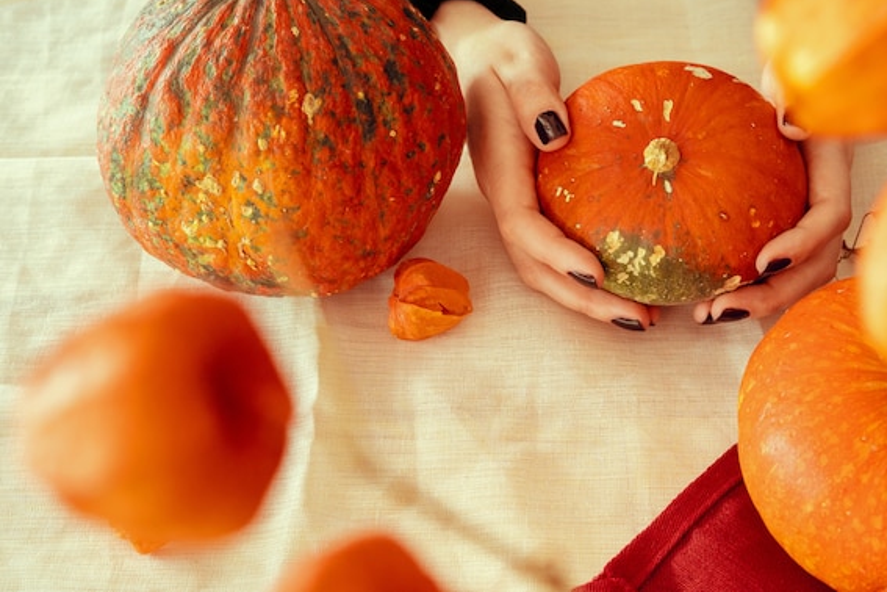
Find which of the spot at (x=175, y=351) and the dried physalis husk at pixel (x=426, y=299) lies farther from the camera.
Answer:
The dried physalis husk at pixel (x=426, y=299), by depth.
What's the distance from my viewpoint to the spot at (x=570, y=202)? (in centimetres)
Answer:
Depth: 74.3 centimetres.
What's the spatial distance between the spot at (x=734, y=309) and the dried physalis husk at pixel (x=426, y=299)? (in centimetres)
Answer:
approx 15.4 centimetres
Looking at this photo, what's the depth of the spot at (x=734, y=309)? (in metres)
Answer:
Maybe 0.748 metres.
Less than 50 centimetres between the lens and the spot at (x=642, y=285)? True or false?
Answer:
False.
